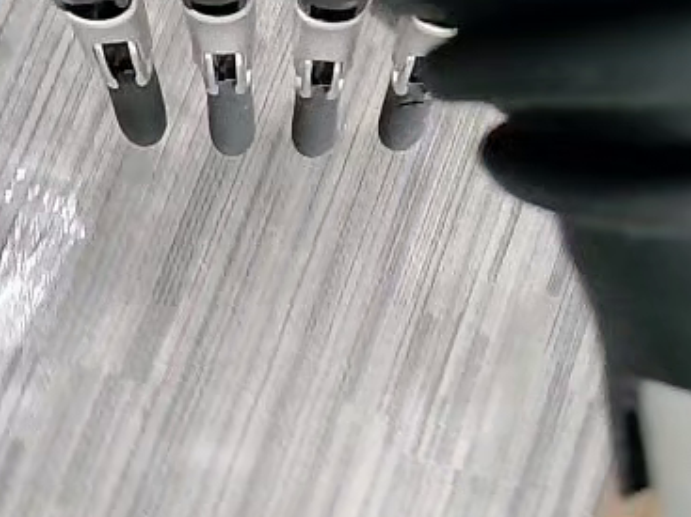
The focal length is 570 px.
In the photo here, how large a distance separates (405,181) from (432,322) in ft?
0.61

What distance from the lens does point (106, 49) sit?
0.13 m

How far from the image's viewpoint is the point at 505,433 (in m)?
0.85

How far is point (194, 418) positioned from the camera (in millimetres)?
604

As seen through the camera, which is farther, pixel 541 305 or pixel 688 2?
pixel 541 305

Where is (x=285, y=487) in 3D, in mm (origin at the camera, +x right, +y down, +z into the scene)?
(-70, 264, 670)

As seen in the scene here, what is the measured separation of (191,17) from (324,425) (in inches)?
24.10

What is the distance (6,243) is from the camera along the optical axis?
49.5 cm

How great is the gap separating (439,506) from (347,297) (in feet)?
1.09

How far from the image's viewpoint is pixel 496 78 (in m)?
0.07

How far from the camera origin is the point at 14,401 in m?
0.51

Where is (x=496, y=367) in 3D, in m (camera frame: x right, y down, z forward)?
(0.207, 0.150, 0.824)

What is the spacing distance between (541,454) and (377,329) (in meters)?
0.37

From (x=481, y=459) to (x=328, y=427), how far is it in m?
0.26

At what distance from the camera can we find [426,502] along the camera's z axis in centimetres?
78.6

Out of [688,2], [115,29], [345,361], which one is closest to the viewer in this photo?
[688,2]

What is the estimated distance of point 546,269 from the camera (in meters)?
0.85

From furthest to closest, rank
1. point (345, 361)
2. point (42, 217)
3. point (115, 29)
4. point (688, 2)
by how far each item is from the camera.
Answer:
1. point (345, 361)
2. point (42, 217)
3. point (115, 29)
4. point (688, 2)

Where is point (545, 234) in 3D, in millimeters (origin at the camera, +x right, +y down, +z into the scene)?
(282, -36, 842)

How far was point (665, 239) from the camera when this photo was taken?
61 millimetres

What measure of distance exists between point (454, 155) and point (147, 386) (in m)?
0.46

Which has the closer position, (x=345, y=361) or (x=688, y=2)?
(x=688, y=2)

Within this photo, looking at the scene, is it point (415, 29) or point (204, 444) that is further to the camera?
point (204, 444)
